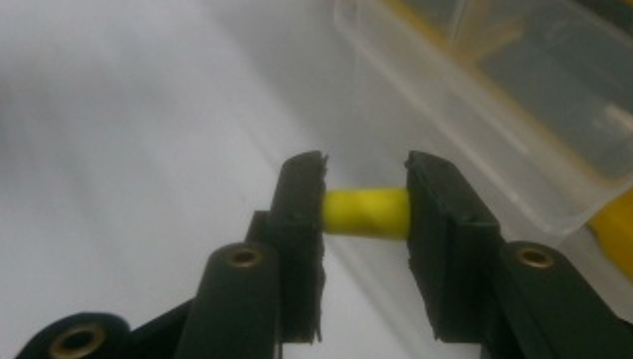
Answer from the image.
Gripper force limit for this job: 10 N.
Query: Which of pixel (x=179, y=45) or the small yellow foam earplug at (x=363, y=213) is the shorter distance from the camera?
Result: That's the small yellow foam earplug at (x=363, y=213).
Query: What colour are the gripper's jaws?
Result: The gripper's jaws are black.
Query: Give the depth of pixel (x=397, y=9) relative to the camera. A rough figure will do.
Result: The depth is 184 millimeters.
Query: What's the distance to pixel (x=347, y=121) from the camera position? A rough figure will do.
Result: It's 260 millimeters away.
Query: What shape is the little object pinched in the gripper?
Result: A short cylinder
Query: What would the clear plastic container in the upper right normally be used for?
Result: Storing small items
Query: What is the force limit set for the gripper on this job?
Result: 10 N
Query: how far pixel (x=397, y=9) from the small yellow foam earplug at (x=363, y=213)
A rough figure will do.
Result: I get 123 millimeters.
